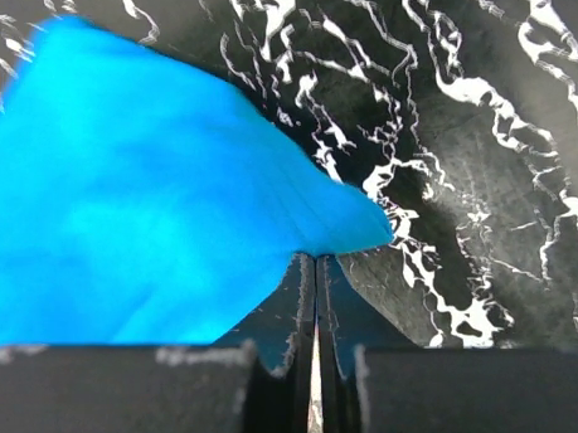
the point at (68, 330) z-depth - 0.373 meters.
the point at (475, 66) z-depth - 0.296 meters.
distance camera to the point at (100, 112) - 0.345 meters.
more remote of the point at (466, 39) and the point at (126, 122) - The point at (126, 122).
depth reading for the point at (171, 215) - 0.338 meters.
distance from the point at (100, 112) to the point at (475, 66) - 0.252 meters.
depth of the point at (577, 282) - 0.307 meters.
